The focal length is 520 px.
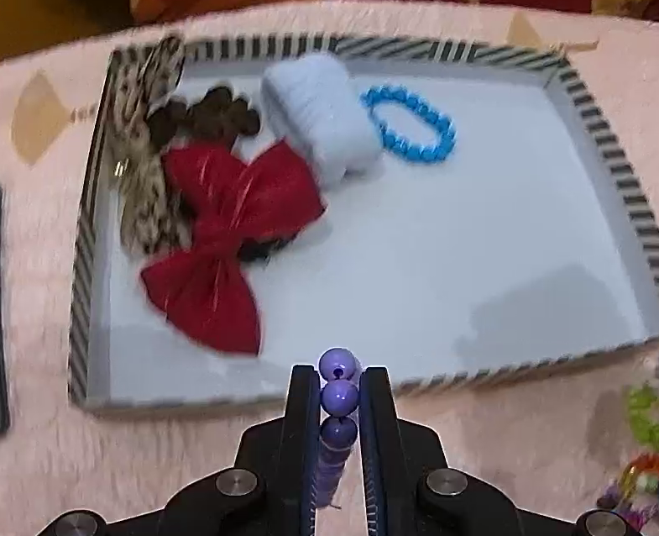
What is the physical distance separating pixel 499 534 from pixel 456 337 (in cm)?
21.0

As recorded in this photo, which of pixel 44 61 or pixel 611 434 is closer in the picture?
pixel 611 434

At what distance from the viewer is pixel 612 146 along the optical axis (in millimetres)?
309

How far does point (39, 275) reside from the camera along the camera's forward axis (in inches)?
10.02

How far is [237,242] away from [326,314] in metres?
0.059

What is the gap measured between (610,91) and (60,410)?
471mm

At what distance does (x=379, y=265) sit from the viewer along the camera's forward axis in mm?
281

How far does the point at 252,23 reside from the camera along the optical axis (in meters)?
0.323

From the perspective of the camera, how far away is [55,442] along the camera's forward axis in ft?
0.711

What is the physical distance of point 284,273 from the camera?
0.892ft

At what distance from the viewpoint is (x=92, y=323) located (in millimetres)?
233

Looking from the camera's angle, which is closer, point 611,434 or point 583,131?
point 611,434

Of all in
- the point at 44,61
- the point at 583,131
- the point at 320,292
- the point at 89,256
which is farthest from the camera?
the point at 583,131

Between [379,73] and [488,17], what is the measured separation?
120 mm

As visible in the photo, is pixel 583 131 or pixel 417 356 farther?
pixel 583 131

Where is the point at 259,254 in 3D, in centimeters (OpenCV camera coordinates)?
(-3.6, -0.7, 26.8)

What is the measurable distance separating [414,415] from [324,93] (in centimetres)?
18.2

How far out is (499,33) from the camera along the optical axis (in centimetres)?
37.2

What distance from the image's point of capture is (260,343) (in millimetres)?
251

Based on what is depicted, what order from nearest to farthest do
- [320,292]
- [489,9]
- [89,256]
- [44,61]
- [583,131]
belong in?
[89,256] → [320,292] → [44,61] → [583,131] → [489,9]

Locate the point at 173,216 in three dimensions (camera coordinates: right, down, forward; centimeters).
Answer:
(-8.1, -2.7, 25.9)

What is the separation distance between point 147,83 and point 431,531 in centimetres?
26.0

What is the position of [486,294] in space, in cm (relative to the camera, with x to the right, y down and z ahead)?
(8.8, 1.5, 28.1)
